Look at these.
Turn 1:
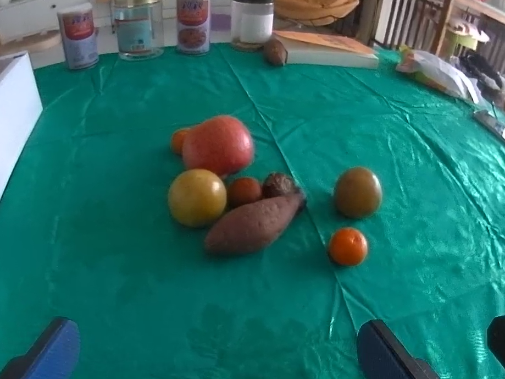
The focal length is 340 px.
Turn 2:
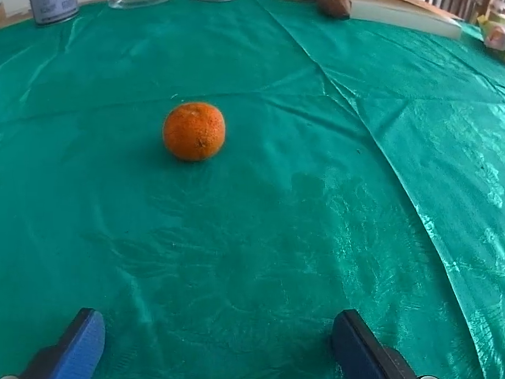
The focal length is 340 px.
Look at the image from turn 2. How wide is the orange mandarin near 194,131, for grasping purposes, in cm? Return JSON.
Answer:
{"answer_cm": 3.2}
